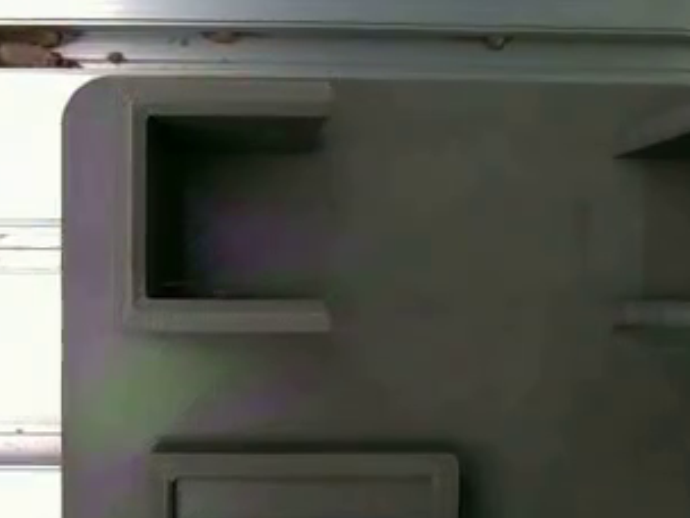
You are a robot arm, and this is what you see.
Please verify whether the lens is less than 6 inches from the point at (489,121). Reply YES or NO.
NO
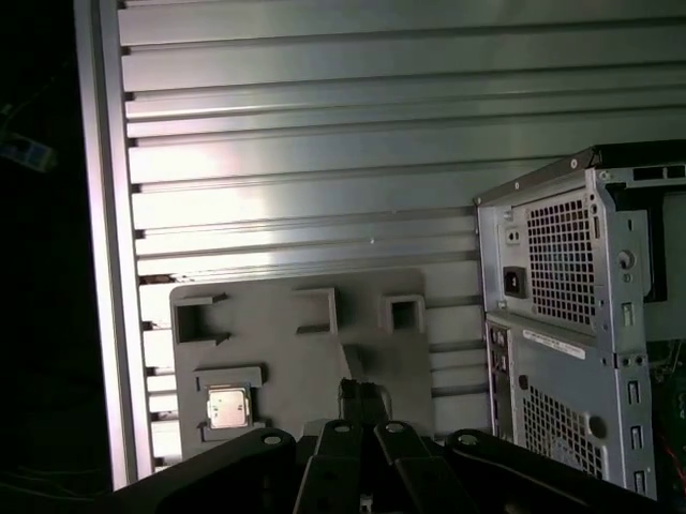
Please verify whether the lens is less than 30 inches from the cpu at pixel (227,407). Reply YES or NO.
YES
